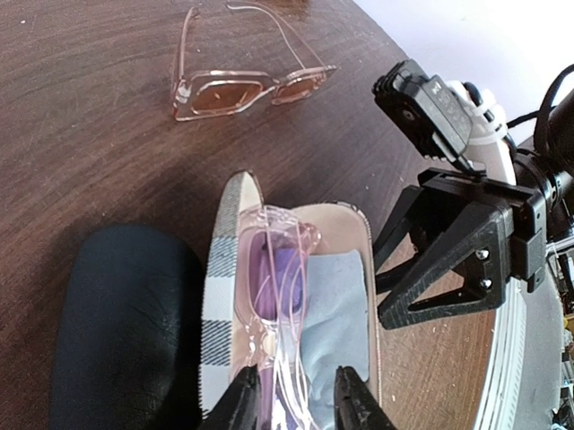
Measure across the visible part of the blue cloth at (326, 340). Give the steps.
Physical size ≈ 3.6 cm
Edge pixels: (301, 340), (368, 340)
Size in the image = 368 - 301 = 67 px
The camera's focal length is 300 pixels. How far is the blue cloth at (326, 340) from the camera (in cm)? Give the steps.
Depth = focal length · physical size / size in the image = 300 · 3.6 / 67 = 16.1 cm
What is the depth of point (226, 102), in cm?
19.3
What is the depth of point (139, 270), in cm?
11.2
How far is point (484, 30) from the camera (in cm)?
46.6
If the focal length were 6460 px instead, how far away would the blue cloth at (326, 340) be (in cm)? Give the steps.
Depth = focal length · physical size / size in the image = 6460 · 3.6 / 67 = 347.1 cm
